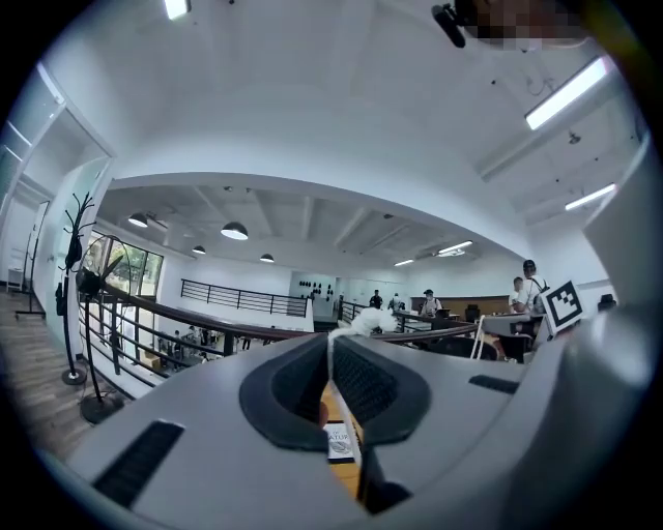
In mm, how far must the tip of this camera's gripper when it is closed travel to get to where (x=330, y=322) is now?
6977

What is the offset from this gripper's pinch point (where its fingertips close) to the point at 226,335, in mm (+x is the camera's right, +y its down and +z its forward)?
(-716, 480, 794)

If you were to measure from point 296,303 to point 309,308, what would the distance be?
2.194ft

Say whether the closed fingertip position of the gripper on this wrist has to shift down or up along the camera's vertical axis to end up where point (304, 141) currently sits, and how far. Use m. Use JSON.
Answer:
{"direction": "up", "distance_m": 1.149}

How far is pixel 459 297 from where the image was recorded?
4.521m

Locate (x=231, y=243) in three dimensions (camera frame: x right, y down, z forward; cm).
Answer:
(-402.8, -66.1, 585.9)

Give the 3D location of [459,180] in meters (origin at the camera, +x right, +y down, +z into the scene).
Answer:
(1.772, -1.069, 1.586)

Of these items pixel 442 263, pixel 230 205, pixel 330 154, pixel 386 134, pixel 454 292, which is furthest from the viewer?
pixel 442 263

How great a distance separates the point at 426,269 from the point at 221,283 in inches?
342.72

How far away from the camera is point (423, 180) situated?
1.418 m

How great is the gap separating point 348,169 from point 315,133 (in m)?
0.541

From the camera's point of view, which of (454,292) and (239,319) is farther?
(239,319)

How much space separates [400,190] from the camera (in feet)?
4.302

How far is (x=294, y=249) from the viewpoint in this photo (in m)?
6.503

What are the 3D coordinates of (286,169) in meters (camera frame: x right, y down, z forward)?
(-0.337, -0.734, 1.132)

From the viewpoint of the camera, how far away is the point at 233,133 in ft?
3.652

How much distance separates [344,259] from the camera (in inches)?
271.94

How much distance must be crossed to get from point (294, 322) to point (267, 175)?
5977 mm

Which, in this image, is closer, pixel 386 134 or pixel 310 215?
pixel 386 134

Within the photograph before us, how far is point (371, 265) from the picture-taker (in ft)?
23.343

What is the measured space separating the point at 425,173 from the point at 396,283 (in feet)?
21.309

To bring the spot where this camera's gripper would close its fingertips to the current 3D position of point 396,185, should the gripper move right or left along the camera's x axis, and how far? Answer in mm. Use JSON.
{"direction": "right", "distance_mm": 634}

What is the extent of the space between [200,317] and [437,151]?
3144 millimetres

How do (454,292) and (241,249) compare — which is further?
(241,249)

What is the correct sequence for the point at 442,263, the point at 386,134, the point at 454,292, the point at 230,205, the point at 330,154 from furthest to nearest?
the point at 442,263 → the point at 454,292 → the point at 230,205 → the point at 386,134 → the point at 330,154

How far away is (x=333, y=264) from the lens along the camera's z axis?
6.756 meters

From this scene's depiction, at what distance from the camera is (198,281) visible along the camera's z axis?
5.396 m
